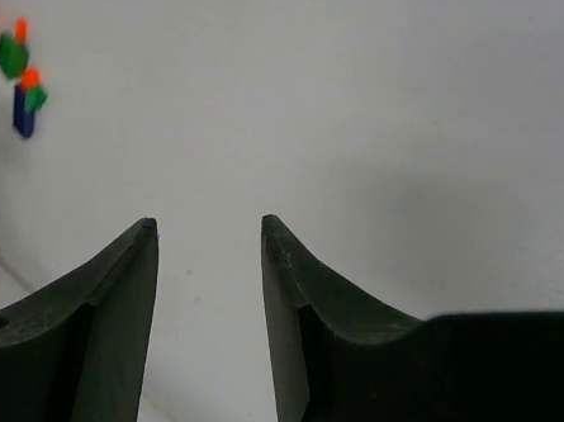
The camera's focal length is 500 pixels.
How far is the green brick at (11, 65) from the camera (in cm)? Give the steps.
True size ~ 4.6 cm
Endpoints: (9, 79), (15, 41)
Size in the image = sqrt((15 - 9)**2 + (79 - 41)**2) = 38 px
Depth = focal length * true size / size in the image = 500 * 4.6 / 38 = 60.5 cm
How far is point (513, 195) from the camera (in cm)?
24.2
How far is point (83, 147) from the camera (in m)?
0.54
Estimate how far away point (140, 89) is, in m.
0.44
